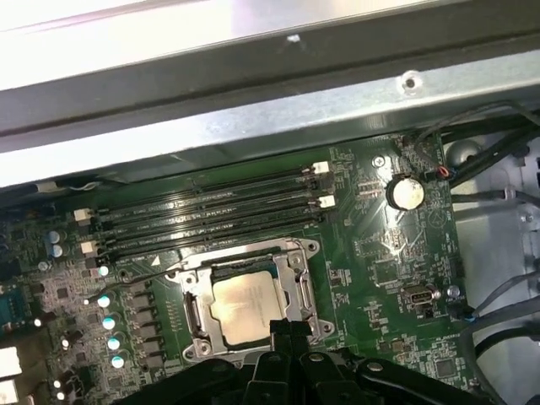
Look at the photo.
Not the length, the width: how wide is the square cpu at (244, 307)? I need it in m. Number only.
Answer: 0.045
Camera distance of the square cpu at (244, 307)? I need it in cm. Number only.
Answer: 21.6
